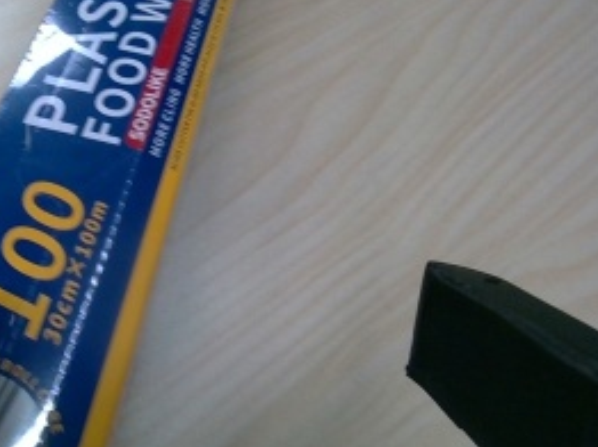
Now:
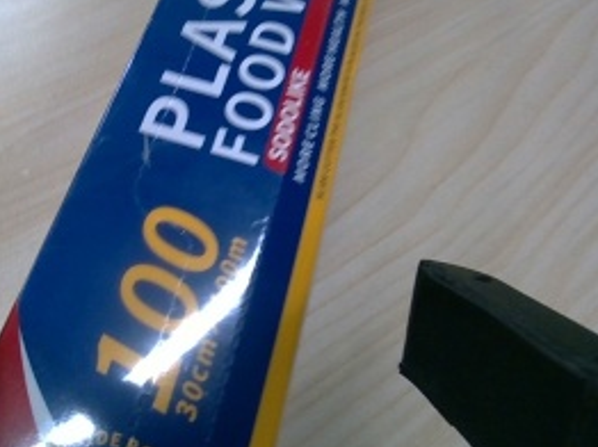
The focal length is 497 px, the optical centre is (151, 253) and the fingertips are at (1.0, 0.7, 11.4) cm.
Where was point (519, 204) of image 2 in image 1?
[395, 179]
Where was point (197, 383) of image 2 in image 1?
[61, 315]
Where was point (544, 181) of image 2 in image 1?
[418, 159]
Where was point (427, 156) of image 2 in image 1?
[314, 142]
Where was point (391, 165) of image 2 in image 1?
[282, 152]
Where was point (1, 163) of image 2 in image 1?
out of view
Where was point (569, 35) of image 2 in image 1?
[439, 35]
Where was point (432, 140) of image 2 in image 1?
[318, 129]
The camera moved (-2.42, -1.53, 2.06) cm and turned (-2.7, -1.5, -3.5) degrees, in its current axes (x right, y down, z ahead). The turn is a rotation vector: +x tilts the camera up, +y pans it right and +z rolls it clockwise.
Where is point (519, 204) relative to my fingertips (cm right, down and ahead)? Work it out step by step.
Match in image 1: (395, 179)
Lens distortion: small
Corrected for the turn = (395, 179) rotated by (2.7, 1.5, 3.5) degrees = (418, 170)
Shift in x = 418 − 519 = -101 px
Pixels from centre = 418 − 151 = 267 px
Depth = (focal length × move right − pixels from centre × move ahead) / shift = (497 × (-2.42) − 267 × 2.06) / (-101) = (-1202.74 − 550.02) / (-101) = -1752.76 / (-101) = 17.4 cm
Right of the camera ≈ 13.1 cm
Down from the camera ≈ -1.7 cm
Offset = (right, down, depth) − fingertips = (13.1, -1.7, 17.4) − (1.0, 0.7, 11.4) = (12.1, -2.4, 6.0) cm
Would closing now pinch that exact spot? no
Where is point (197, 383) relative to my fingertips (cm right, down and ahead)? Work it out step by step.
Match in image 1: (61, 315)
Lens distortion: small
Corrected for the turn = (61, 315) rotated by (2.7, 1.5, 3.5) degrees = (72, 286)
Shift in x = 72 − 197 = -125 px
Pixels from centre = 72 − 151 = -79 px
Depth = (focal length × move right − pixels from centre × move ahead) / shift = (497 × (-2.42) − (-79) × 2.06) / (-125) = (-1202.74 − (-162.74)) / (-125) = -1040 / (-125) = 8.3 cm
Right of the camera = (x − centre x) × depth / focal length = (197 − 151) × 8.3 / 497 = 0.8 cm
Down from the camera = (y − centre y) × depth / focal length = (383 − 253) × 8.3 / 497 = 2.2 cm
Offset = (right, down, depth) − fingertips = (0.8, 2.2, 8.3) − (1.0, 0.7, 11.4) = (-0.2, 1.5, -3.1) cm
Would closing now pinch that exact spot? maybe
